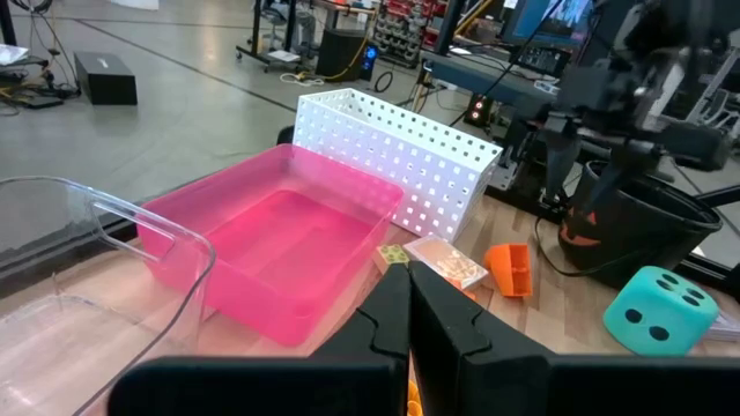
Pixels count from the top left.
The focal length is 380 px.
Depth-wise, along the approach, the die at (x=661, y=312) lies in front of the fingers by 243 mm.
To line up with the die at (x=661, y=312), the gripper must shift right.
